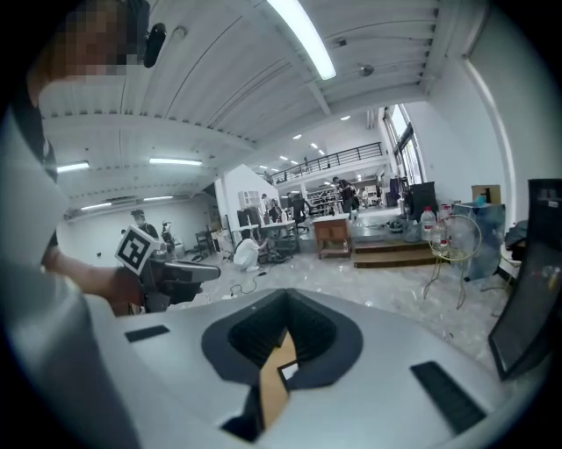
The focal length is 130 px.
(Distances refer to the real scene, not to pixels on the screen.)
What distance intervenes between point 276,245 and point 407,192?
3.326m

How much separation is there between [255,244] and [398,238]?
2712 mm

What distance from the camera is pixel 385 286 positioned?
49.38 inches

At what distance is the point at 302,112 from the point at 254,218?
3127 mm

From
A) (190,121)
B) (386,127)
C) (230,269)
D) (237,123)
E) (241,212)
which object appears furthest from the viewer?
(386,127)

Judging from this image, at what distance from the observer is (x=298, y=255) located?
9.724ft

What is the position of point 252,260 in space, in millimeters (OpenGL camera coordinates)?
(-659, -767, -2580)

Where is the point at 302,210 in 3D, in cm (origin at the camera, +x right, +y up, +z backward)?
(53.0, 37.2, -396.1)

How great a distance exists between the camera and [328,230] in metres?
2.300

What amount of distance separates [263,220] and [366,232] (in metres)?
3.153

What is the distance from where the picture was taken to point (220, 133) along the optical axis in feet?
7.474

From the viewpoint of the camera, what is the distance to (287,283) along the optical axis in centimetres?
188.8

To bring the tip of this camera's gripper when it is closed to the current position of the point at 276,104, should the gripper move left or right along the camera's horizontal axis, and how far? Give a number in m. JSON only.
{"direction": "left", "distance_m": 0.149}

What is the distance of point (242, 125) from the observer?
2.284 metres

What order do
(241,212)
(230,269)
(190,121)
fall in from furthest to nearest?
(241,212) → (230,269) → (190,121)

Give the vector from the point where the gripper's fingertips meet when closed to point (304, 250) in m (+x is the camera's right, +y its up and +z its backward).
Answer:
(0.464, -0.615, -2.968)

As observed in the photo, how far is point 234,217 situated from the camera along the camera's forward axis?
4.177m

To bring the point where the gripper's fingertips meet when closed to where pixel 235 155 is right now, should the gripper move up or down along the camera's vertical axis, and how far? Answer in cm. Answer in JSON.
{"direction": "up", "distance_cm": 197.3}

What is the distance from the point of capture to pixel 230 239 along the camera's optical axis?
4221mm

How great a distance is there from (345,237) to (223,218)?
4128 millimetres

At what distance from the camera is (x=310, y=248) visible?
9.727 ft

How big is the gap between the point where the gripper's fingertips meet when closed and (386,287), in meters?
1.793

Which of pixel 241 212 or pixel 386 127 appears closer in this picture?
pixel 241 212

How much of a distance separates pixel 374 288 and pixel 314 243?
1.672 m

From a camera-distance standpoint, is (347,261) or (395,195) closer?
(347,261)

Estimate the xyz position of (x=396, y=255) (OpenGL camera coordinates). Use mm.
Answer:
(1715, -515, -1650)

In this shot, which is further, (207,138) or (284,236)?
(284,236)
